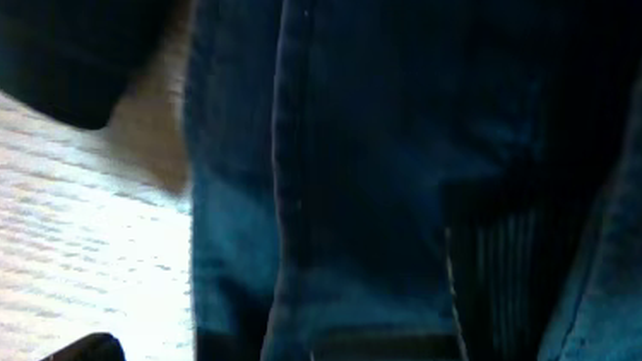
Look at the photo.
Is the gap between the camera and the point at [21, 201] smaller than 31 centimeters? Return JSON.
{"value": true}
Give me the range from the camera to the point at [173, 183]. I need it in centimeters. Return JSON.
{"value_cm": 12.6}
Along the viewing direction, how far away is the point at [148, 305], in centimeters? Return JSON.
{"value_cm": 14.2}
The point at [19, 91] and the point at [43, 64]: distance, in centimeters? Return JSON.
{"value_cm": 0.7}
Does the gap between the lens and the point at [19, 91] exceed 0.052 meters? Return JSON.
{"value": true}
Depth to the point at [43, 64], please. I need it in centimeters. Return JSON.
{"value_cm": 10.2}
